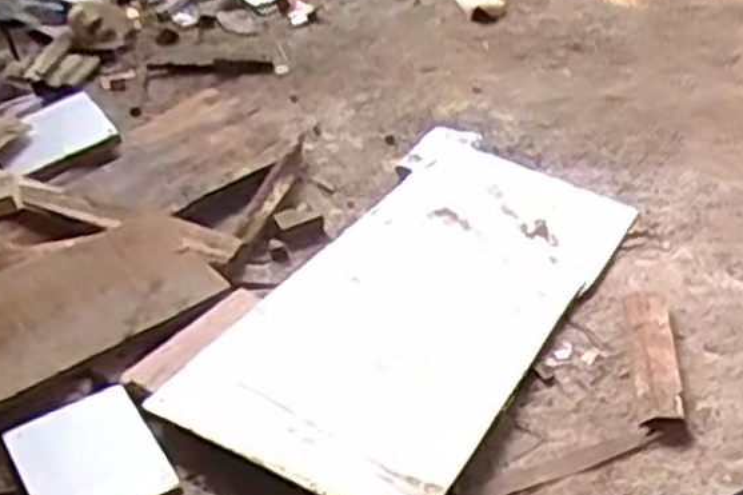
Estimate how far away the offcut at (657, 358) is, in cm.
96.5
